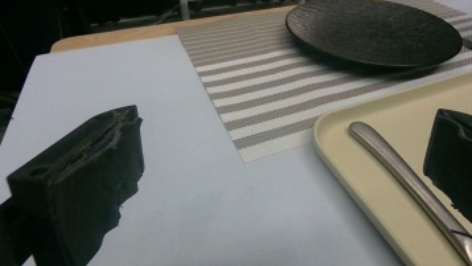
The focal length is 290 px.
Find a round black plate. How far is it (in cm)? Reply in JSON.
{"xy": [374, 31], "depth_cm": 38.1}
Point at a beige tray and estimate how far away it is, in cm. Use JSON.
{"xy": [399, 121], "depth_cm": 24.4}
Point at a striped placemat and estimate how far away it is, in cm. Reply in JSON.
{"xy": [267, 84], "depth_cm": 29.5}
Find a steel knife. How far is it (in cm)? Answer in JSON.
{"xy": [413, 189], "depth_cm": 18.7}
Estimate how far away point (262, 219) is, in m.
0.18
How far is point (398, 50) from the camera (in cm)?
33.5
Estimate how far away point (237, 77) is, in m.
0.30
